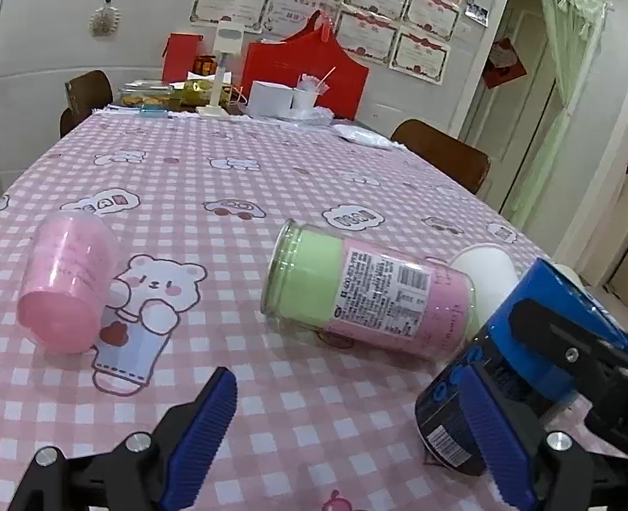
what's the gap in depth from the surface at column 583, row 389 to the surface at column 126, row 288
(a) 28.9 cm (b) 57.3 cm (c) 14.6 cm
c
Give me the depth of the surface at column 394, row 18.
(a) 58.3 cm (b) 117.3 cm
b
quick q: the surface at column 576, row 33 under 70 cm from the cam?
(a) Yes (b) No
b
